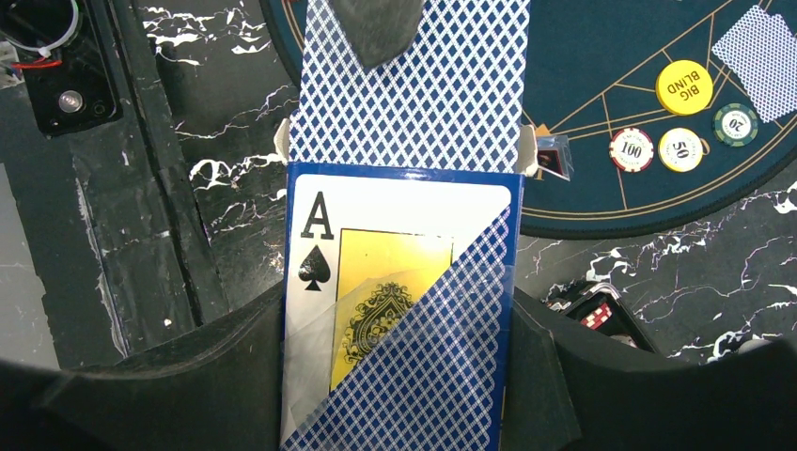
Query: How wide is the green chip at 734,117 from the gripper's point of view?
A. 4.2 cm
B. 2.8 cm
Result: A
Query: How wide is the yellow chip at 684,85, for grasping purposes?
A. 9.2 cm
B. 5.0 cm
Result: B
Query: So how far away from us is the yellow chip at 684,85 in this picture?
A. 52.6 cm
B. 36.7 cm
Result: B
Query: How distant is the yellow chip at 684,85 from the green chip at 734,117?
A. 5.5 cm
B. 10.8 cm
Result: A
